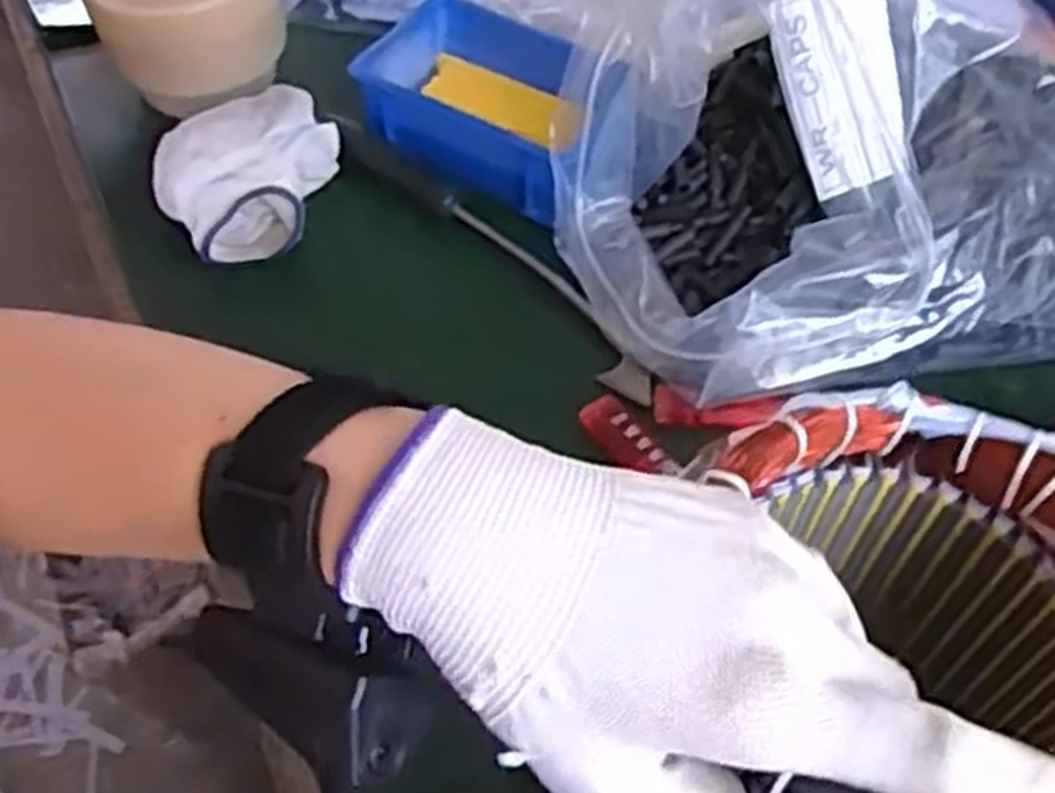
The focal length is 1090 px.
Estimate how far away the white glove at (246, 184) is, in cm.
59.8
